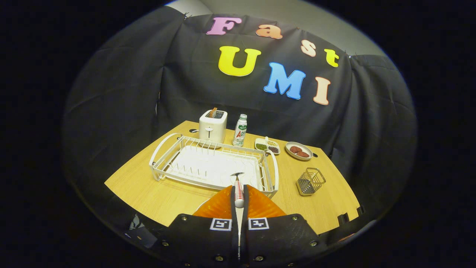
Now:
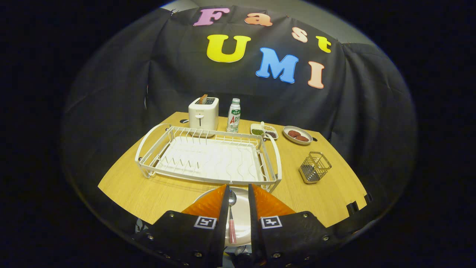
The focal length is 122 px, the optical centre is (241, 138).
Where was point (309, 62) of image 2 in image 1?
[316, 78]
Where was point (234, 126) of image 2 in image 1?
[240, 140]
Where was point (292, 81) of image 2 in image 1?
[298, 97]
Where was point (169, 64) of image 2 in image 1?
[182, 73]
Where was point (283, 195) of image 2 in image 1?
[279, 204]
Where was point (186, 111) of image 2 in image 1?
[196, 121]
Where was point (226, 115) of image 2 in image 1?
[233, 128]
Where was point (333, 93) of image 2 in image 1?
[337, 110]
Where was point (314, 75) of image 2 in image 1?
[319, 91]
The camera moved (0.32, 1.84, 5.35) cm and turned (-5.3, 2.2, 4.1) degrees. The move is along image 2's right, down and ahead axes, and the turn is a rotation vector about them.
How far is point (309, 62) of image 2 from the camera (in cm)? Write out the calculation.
Same point in image 1: (316, 78)
Lens distortion: too large to triangulate
Depth by eye: about 74.6 cm
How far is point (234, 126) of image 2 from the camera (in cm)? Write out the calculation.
Same point in image 1: (240, 140)
Lens distortion: small
Without the rotation = (240, 140) rotated by (5.3, -2.2, -4.1) degrees = (235, 129)
Shift in y = 129 - 126 = 3 px, too small to triangulate
Depth by eye: about 61.7 cm
